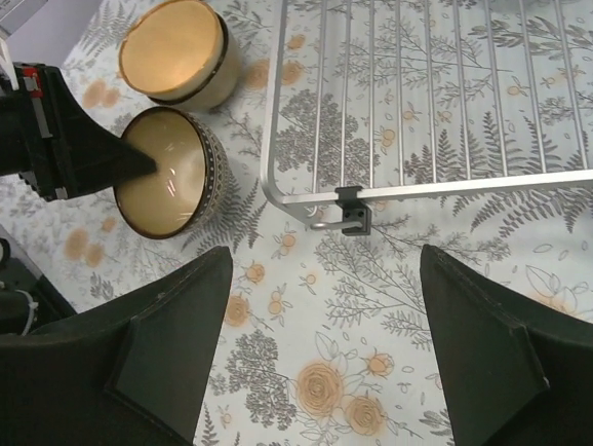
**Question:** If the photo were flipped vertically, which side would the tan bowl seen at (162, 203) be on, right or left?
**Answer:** left

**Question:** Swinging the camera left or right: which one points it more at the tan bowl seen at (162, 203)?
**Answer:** left

